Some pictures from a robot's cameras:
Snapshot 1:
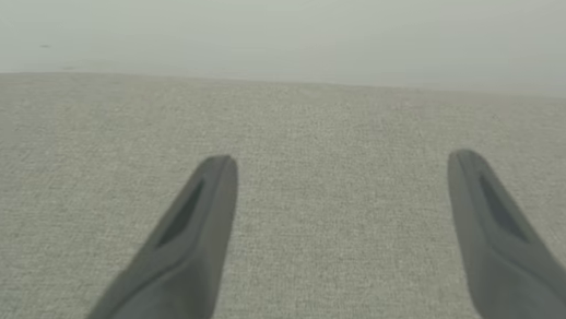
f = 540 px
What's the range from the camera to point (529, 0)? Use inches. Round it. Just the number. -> 24
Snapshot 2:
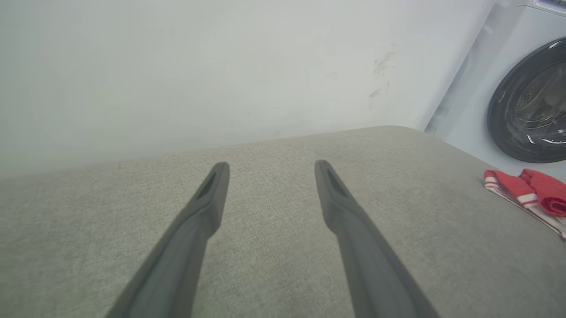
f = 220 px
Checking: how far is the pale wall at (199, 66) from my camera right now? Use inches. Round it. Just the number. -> 16
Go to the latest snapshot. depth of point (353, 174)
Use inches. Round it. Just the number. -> 11
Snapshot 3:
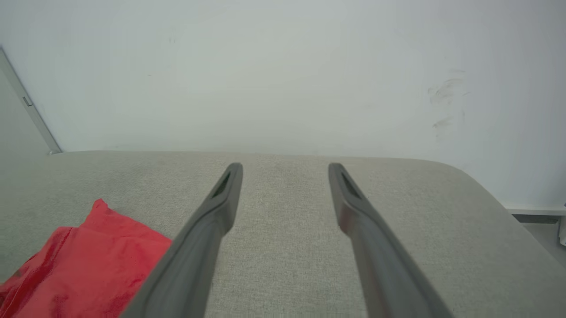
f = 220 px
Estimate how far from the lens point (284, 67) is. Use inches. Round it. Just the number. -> 23
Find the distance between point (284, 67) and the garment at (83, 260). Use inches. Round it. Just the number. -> 22
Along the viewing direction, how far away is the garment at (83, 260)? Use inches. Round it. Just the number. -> 9
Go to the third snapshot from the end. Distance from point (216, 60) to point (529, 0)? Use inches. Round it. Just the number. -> 16
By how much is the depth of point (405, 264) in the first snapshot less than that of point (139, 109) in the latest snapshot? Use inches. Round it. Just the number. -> 17
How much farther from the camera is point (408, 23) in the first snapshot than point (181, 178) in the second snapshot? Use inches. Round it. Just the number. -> 16
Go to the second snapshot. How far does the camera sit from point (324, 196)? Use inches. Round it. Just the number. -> 3
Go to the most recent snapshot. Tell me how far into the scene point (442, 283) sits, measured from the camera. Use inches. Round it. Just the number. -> 9
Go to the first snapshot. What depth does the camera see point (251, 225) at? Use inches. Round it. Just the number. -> 12
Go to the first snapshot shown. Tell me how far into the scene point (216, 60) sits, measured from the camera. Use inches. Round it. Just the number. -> 28
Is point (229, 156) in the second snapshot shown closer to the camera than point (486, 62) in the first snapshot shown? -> Yes
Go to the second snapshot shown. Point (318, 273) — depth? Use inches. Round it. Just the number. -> 6
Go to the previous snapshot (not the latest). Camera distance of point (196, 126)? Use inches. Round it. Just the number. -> 18
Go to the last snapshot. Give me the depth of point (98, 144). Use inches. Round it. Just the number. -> 32
